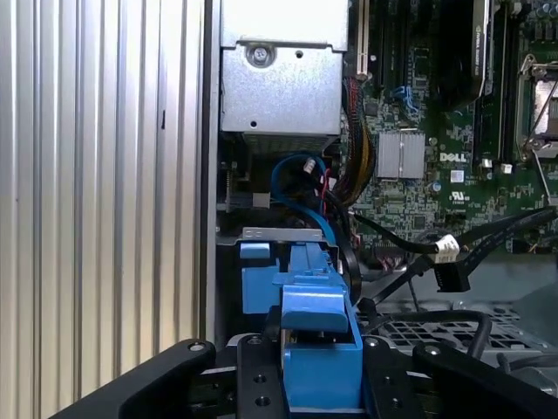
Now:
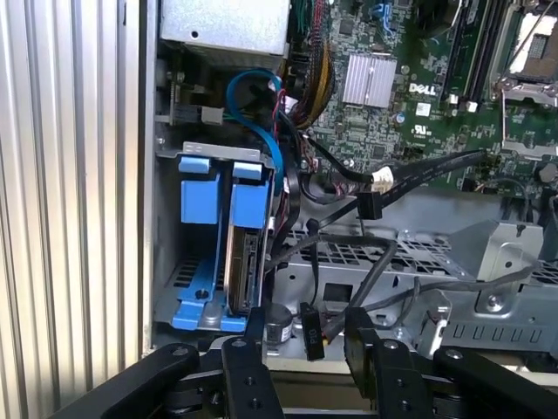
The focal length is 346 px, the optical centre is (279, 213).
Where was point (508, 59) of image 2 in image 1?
[531, 122]
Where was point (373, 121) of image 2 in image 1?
[409, 192]
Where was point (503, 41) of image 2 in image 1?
[521, 107]
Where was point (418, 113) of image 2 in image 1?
[452, 180]
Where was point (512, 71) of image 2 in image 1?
[537, 132]
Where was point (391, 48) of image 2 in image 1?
[416, 123]
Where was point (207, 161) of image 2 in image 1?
[267, 245]
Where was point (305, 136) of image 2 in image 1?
[351, 213]
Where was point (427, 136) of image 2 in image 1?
[466, 201]
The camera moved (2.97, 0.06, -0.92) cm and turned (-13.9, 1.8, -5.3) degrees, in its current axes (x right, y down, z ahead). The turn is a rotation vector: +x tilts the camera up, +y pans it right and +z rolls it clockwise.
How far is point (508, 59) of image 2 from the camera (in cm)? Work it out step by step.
In image 1: (531, 122)
Lens distortion: small
Without the rotation = (531, 122) rotated by (13.9, -1.8, 5.3) degrees = (548, 54)
Disparity in x = 548 − 508 = 40 px
Pixels from centre = 548 − 279 = 269 px
Depth = (focal length × move right − pixels from centre × move ahead) / disparity = (346 × 2.97 − 269 × (-0.92)) / 40 = (1027.62 − (-247.48)) / 40 = 1275.1 / 40 = 31.9 cm
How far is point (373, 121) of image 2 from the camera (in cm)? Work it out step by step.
In image 1: (409, 192)
Lens distortion: small
Without the rotation = (409, 192) rotated by (13.9, -1.8, 5.3) degrees = (407, 118)
Disparity in x = 407 − 373 = 34 px
Pixels from centre = 407 − 279 = 128 px
Depth = (focal length × move right − pixels from centre × move ahead) / disparity = (346 × 2.97 − 128 × (-0.92)) / 34 = (1027.62 − (-117.76)) / 34 = 1145.38 / 34 = 33.7 cm
